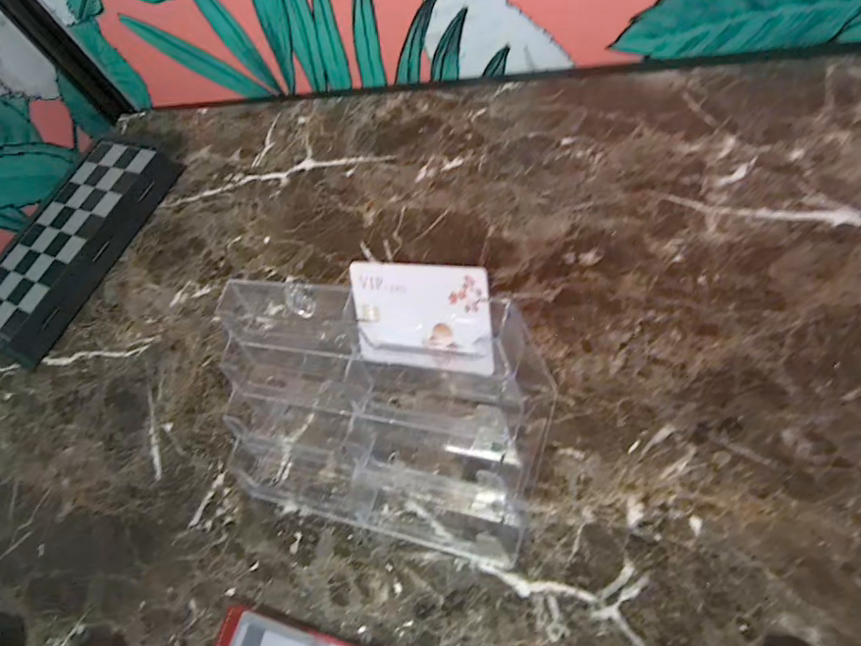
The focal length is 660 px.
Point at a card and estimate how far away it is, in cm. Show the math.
Position in the image: (419, 308)
Endpoints: (419, 366), (424, 265)
Span in pixels = √((424 - 419)² + (366 - 265)²) = 101 px
Physical span ≈ 5.5 cm
Distance = focal length · physical span / span in pixels = 660 · 5.5 / 101 = 35.9 cm
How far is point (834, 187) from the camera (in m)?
0.409
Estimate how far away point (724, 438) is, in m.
0.356
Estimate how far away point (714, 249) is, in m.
0.417
